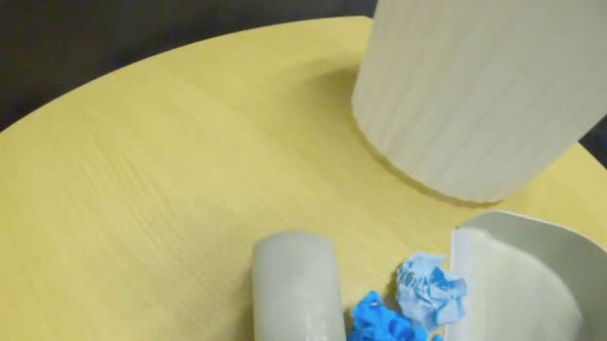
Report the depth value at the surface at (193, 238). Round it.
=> Around 0.18 metres.
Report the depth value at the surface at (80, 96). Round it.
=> Around 0.28 metres.
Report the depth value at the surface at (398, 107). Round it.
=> Around 0.22 metres.
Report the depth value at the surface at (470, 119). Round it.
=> Around 0.18 metres.
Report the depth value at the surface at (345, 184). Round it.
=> Around 0.23 metres.
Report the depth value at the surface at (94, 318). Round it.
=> Around 0.13 metres.
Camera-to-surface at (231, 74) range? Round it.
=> Its depth is about 0.32 metres.
